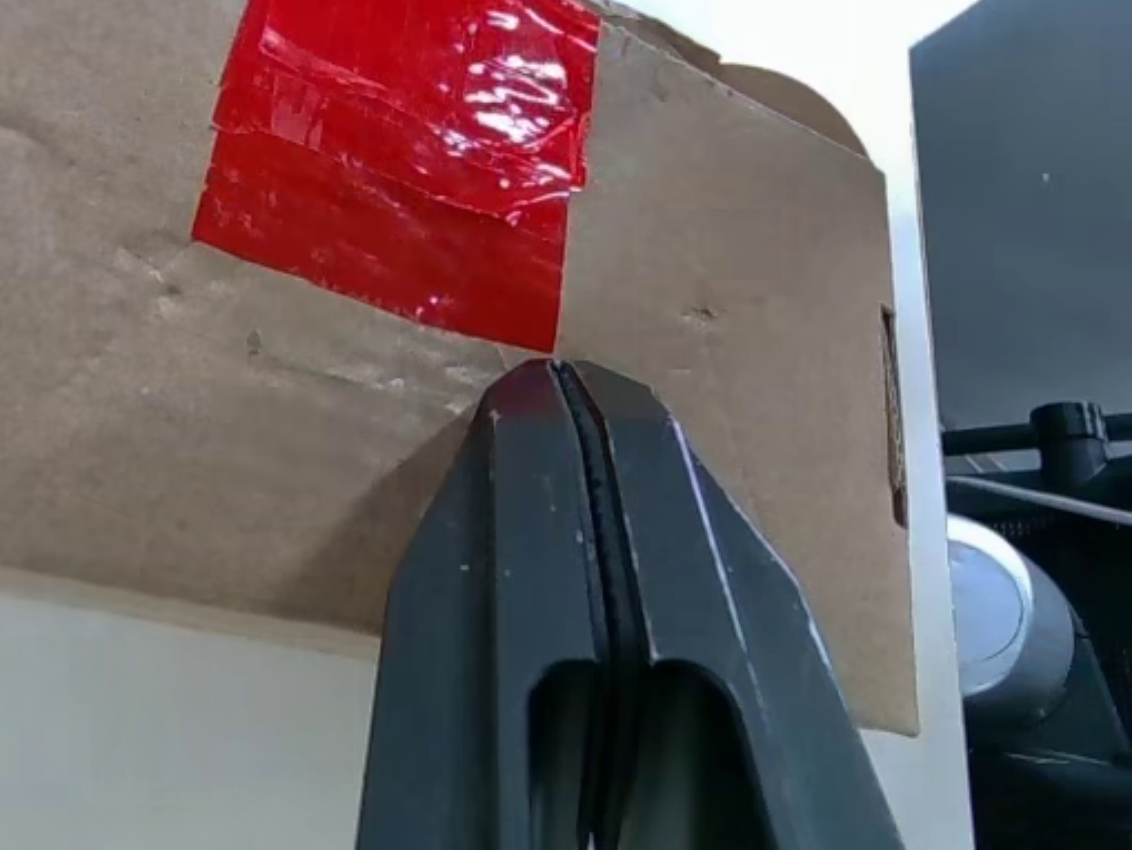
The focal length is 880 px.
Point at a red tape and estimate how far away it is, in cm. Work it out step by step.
Location: (410, 81)
Edges: (232, 55), (584, 143)
Apparent span = sqrt((584 - 232)**2 + (143 - 55)**2) = 363 px
True span ~ 4.7 cm
Distance = focal length * true span / apparent span = 880 * 4.7 / 363 = 11.4 cm
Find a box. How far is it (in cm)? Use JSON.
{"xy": [38, 381], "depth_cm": 8.2}
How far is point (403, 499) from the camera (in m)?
0.097
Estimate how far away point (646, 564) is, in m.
0.064
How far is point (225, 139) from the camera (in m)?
0.098
